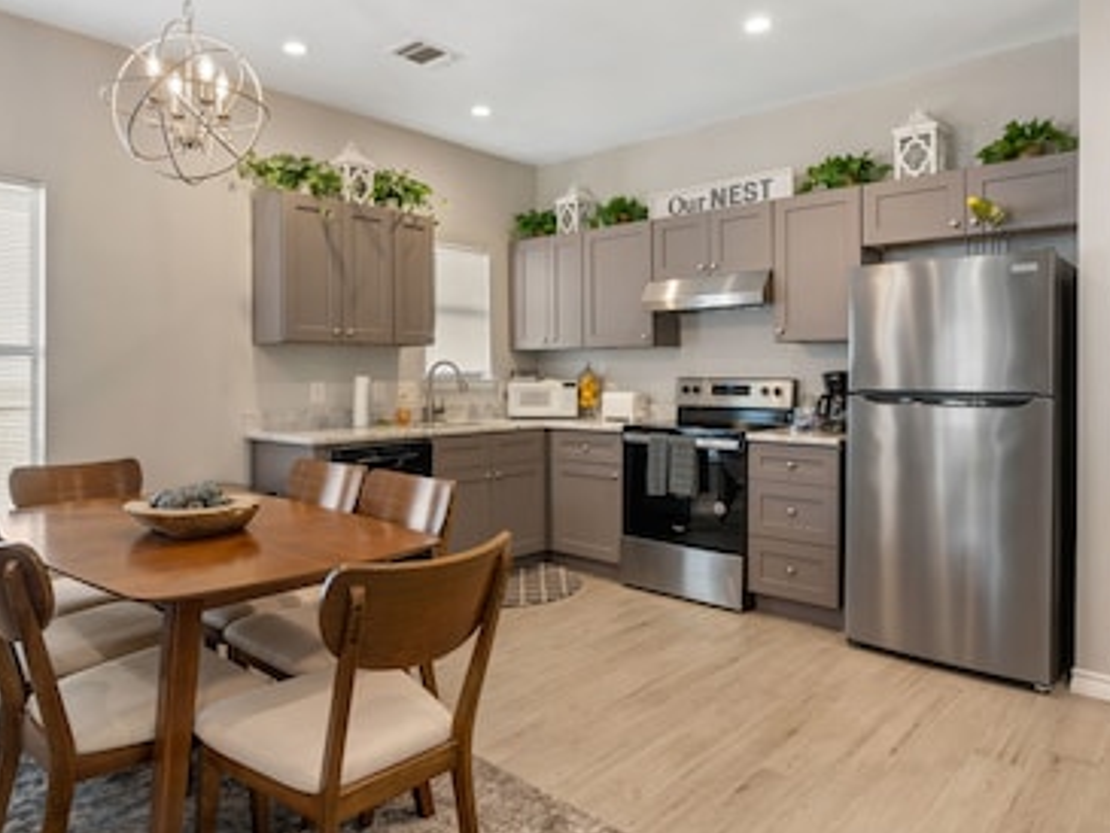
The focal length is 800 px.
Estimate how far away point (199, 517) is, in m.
2.25
